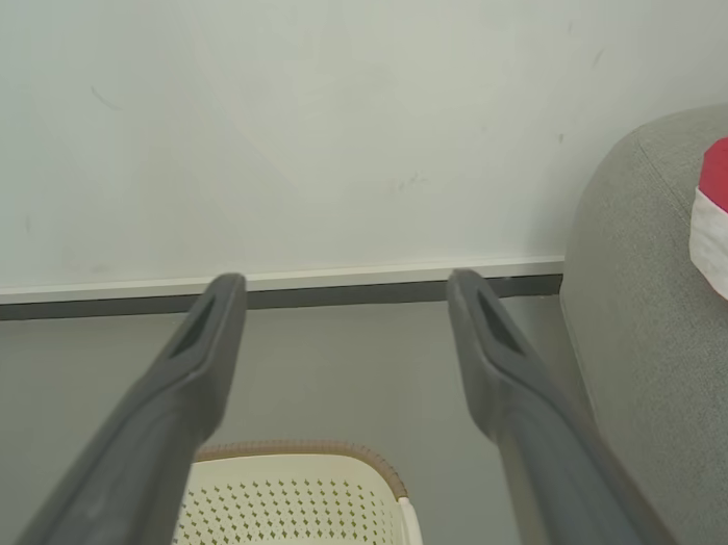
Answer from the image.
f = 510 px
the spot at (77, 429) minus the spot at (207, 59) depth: 9.5 centimetres
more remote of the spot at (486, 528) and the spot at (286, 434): The spot at (286, 434)
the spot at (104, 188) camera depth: 72.0 centimetres
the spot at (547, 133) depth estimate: 62.3 centimetres
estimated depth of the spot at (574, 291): 55.8 centimetres
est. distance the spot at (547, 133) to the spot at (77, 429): 73.7 centimetres
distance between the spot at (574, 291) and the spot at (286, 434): 39.1 centimetres
